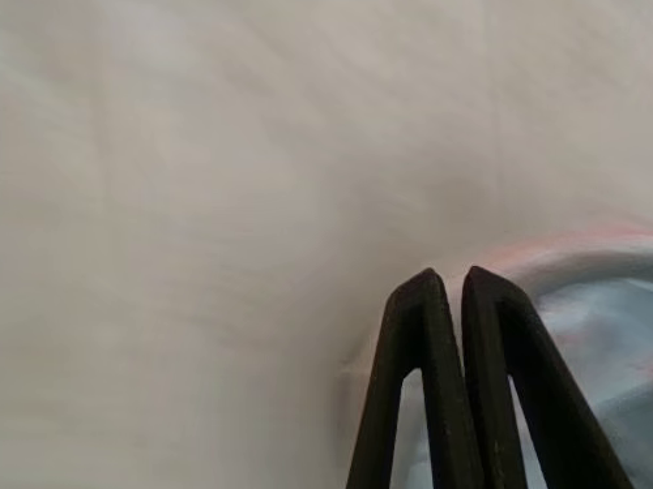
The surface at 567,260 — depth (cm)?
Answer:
About 40.3 cm from the camera.
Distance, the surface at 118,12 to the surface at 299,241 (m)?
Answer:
Somewhere around 0.207 m.
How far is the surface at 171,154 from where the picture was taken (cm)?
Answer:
The depth is 63.7 cm.
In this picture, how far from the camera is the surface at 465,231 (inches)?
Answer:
Its depth is about 26.7 in.
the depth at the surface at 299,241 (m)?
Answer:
The camera is 0.653 m from the surface at 299,241.
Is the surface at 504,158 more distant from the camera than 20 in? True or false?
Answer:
True
